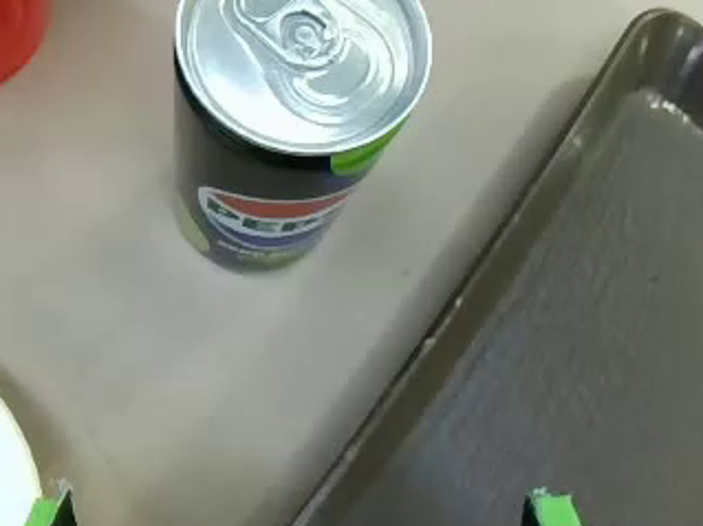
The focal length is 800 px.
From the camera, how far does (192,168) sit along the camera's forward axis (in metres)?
0.184

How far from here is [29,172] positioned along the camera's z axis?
246 millimetres

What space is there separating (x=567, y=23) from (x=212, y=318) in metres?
0.178

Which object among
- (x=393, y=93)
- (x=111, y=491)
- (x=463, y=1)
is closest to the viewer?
(x=393, y=93)

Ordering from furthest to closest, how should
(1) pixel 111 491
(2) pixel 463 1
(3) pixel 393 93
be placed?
(2) pixel 463 1, (1) pixel 111 491, (3) pixel 393 93

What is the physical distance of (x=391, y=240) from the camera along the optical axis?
0.266m

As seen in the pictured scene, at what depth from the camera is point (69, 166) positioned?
24.9cm

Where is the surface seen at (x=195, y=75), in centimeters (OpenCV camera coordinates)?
(-2.9, -3.5, 14.4)

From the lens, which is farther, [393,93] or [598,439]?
[598,439]

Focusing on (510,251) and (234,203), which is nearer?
(234,203)

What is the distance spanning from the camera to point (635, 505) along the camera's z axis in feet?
0.859

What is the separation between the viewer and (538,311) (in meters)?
0.269

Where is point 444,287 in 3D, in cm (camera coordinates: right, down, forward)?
(3.1, 0.8, 26.7)

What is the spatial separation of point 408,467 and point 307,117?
140 millimetres

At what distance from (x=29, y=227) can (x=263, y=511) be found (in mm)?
118

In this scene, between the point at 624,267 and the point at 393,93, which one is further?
the point at 624,267

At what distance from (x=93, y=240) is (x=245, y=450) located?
82 mm

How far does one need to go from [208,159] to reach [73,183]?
0.102 metres

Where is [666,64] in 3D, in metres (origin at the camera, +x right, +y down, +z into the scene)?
(0.124, -0.078, 0.292)

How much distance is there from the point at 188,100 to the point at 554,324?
0.536 feet

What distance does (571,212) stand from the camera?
28.0cm

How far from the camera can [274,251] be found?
23.0 cm

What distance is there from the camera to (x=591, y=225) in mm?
280
